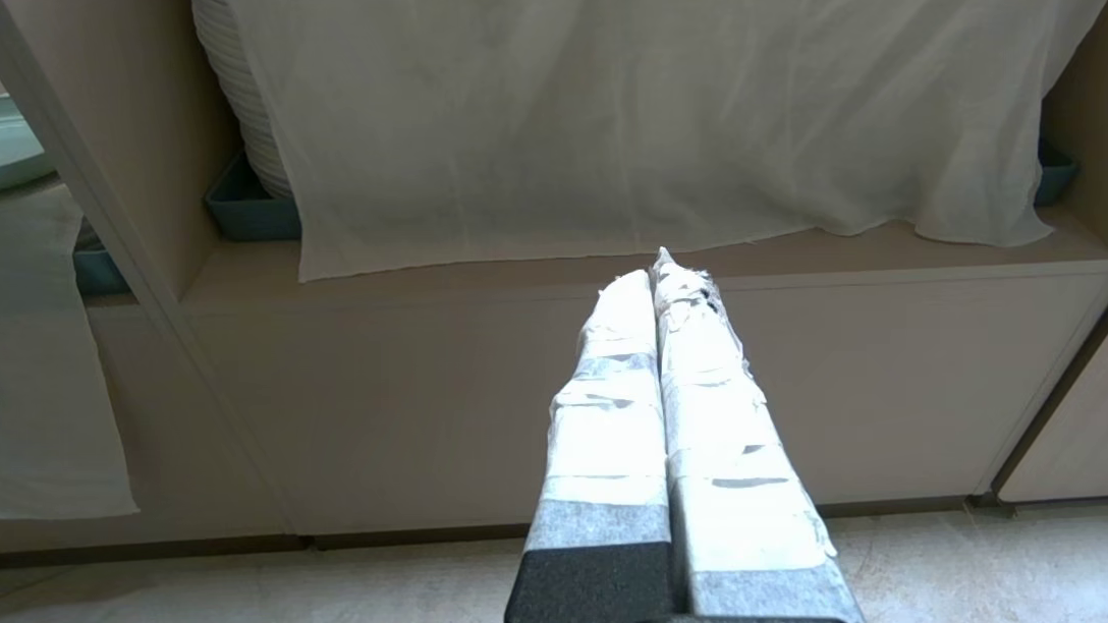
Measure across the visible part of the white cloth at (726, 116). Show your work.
Actual span ≈ 60.8 cm
Edges: (270, 116), (1038, 116)
Span in pixels = 1038 - 270 = 768 px
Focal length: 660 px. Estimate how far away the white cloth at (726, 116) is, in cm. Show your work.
Depth = focal length * actual span / span in pixels = 660 * 60.8 / 768 = 52.2 cm
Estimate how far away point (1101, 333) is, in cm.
58.8
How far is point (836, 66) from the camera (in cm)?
51.5
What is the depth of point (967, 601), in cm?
70.8
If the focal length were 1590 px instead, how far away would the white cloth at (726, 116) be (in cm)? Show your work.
Depth = focal length * actual span / span in pixels = 1590 * 60.8 / 768 = 125.9 cm
